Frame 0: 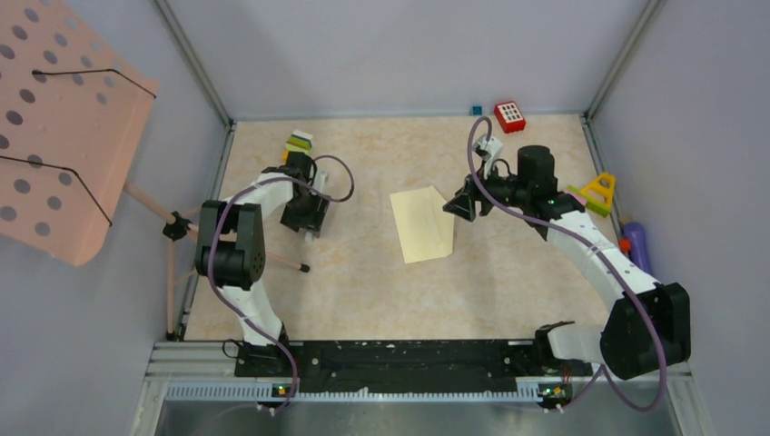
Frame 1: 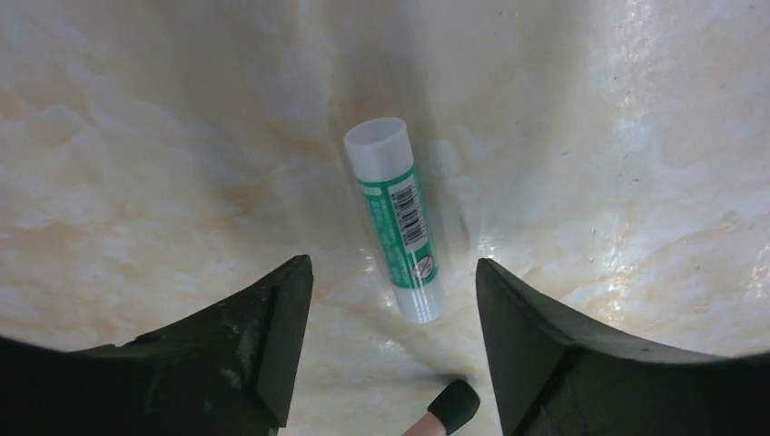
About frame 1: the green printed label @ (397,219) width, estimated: 0.7 inches
